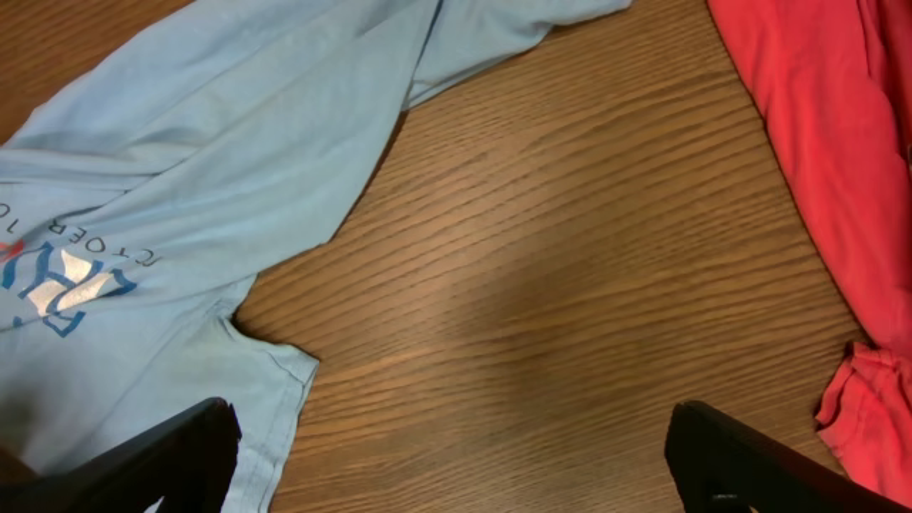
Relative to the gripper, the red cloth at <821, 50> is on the right.
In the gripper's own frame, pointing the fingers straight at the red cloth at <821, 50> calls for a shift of 244 mm right and 68 mm up.
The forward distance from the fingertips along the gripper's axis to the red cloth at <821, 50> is 263 mm.
